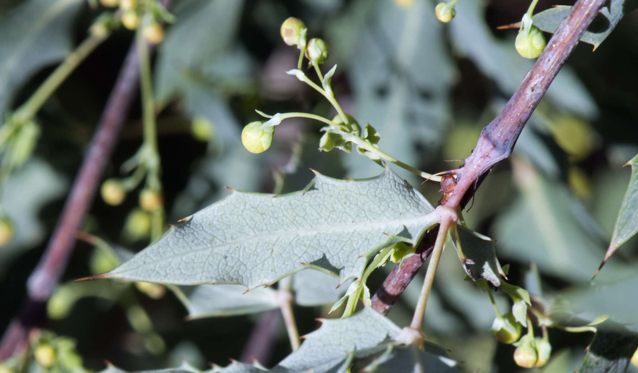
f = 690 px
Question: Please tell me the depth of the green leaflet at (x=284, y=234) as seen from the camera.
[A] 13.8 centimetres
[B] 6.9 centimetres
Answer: [B]

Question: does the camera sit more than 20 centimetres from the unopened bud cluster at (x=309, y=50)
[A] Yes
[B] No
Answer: [B]

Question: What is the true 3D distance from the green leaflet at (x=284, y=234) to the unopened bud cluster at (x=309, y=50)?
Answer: 1.9 centimetres

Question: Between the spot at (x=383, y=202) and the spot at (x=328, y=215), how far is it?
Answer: 0.6 centimetres

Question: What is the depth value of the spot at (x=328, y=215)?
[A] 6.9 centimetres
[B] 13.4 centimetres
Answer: [A]

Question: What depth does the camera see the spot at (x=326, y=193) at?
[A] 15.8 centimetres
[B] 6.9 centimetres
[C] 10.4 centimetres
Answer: [B]

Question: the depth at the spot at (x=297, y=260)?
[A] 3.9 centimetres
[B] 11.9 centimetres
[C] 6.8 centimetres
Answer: [C]

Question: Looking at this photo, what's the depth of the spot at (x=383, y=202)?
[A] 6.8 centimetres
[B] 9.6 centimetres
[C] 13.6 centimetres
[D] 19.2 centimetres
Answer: [A]

